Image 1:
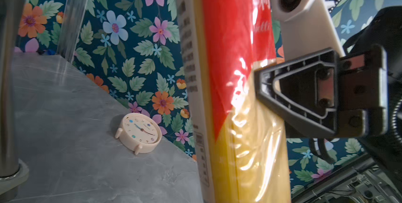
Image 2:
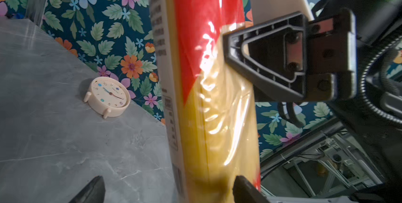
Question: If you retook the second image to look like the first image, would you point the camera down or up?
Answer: Up

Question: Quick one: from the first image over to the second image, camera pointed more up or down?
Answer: Down

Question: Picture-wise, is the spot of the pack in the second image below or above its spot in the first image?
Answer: Above

